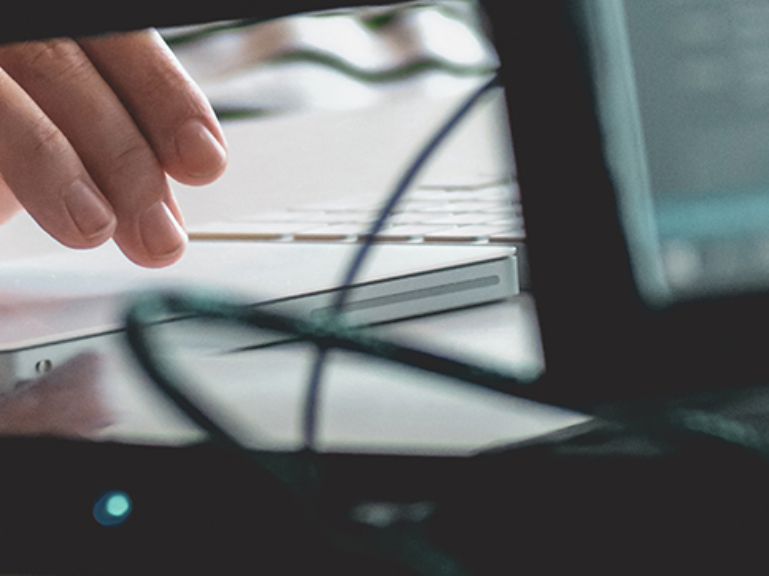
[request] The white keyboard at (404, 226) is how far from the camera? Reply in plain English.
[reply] About 20.0 inches from the camera.
